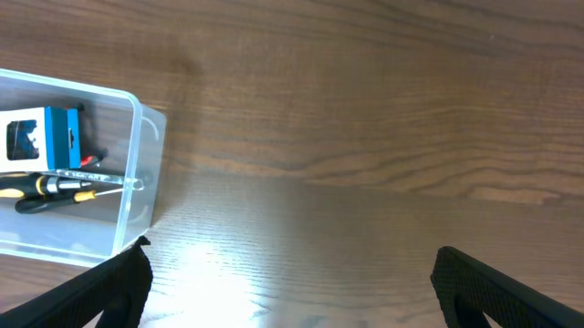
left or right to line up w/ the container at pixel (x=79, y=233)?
Left.
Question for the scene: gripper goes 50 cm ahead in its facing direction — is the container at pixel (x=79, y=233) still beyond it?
No.
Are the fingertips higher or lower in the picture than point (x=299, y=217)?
Lower.
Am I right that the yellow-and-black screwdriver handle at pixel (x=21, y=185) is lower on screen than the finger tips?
No.
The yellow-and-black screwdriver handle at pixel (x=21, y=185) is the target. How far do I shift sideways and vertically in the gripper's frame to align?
33.4 cm to the left; 10.6 cm down.
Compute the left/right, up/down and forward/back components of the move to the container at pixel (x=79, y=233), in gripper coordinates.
28.8 cm to the left; 18.3 cm down; 25.0 cm forward.
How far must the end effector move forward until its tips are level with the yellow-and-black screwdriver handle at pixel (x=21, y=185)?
Approximately 24.5 cm.
